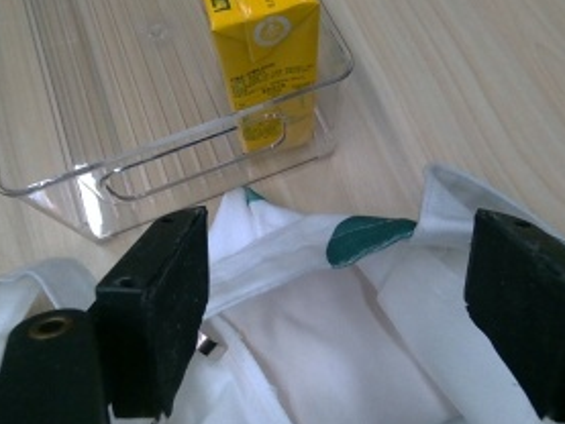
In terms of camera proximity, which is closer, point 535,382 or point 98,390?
point 98,390

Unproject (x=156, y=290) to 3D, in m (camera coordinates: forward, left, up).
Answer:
(0.070, 0.020, -0.012)

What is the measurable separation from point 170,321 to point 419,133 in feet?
0.737

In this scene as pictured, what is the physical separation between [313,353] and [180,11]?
0.784 ft

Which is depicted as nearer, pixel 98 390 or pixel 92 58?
pixel 98 390

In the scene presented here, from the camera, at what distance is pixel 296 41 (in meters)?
0.171

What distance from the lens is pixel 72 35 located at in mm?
297

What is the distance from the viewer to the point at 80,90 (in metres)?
0.283

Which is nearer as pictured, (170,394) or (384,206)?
(170,394)

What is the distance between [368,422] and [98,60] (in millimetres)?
265

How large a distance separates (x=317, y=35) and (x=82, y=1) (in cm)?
21.7

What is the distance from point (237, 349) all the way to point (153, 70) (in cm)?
18.5

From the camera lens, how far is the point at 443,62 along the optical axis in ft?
0.922

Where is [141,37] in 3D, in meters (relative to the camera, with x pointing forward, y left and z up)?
(0.294, 0.093, 0.116)

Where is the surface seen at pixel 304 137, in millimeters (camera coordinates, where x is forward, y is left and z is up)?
(247, -13, 42)

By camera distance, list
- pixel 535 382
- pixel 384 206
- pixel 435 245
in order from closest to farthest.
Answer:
1. pixel 535 382
2. pixel 435 245
3. pixel 384 206

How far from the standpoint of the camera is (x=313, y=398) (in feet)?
0.620

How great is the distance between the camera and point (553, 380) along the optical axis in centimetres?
7.0

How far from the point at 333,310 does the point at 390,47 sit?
0.177 meters

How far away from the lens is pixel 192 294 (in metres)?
0.090

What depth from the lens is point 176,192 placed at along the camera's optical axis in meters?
0.256

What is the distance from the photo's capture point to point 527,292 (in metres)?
0.077

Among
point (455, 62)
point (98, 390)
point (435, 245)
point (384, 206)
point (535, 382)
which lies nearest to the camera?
point (98, 390)
